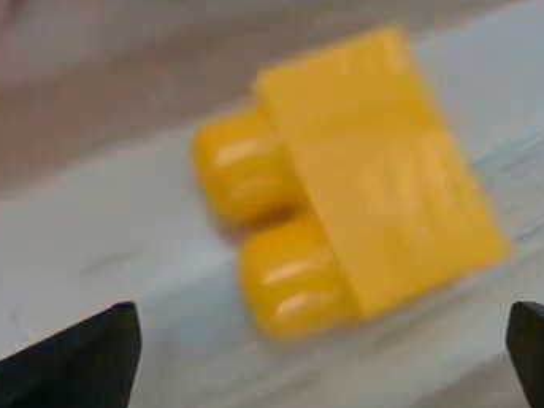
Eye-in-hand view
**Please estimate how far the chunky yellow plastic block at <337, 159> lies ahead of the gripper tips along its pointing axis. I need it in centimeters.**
About 2.7 centimeters

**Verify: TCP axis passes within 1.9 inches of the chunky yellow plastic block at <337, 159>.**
Yes

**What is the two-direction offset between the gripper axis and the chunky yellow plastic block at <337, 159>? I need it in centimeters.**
Right: 0.2 centimeters, then up: 3.1 centimeters

